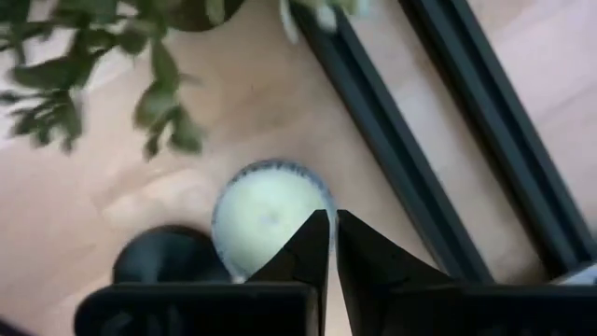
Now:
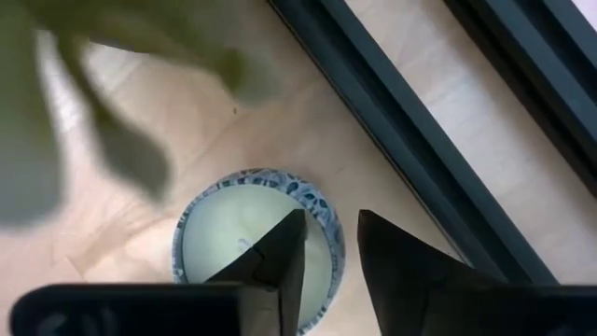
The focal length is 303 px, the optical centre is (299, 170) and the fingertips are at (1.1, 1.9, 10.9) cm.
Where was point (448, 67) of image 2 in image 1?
[413, 74]
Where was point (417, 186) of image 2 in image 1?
[387, 164]
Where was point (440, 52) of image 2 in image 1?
[409, 63]
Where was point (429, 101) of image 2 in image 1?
[399, 97]
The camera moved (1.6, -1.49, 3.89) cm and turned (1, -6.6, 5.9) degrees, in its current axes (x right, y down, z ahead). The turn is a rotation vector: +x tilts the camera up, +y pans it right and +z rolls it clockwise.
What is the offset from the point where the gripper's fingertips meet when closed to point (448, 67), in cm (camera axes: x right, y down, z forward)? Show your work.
Same point in image 1: (413, 74)
Lens distortion: small
Corrected for the turn = (413, 74) rotated by (-1, 6.6, -5.9) degrees = (443, 62)
Disparity in x = 443 - 448 = -5 px, too small to triangulate
Depth: about 10.8 cm
Right of the camera = (x - centre x) * depth / focal length = (448 - 299) * 10.8 / 303 = 5.3 cm
Down from the camera = (y - centre y) * depth / focal length = (67 - 170) * 10.8 / 303 = -3.7 cm
From the fingertips = (right, down, depth) - fingertips = (5.3, -3.7, 10.8) - (1.1, 1.9, 10.9) = (4.2, -5.6, -0.1) cm
Between the fingers? no
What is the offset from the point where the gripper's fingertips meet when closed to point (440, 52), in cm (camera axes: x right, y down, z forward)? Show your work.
Same point in image 1: (409, 63)
Lens distortion: small
Corrected for the turn = (409, 63) rotated by (-1, 6.6, -5.9) degrees = (437, 51)
Disparity in x = 437 - 440 = -3 px, too small to triangulate
Depth: about 10.8 cm
Right of the camera = (x - centre x) * depth / focal length = (440 - 299) * 10.8 / 303 = 5.0 cm
Down from the camera = (y - centre y) * depth / focal length = (52 - 170) * 10.8 / 303 = -4.2 cm
From the fingertips = (right, down, depth) - fingertips = (5.0, -4.2, 10.8) - (1.1, 1.9, 10.9) = (3.9, -6.1, -0.1) cm
Between the fingers? no
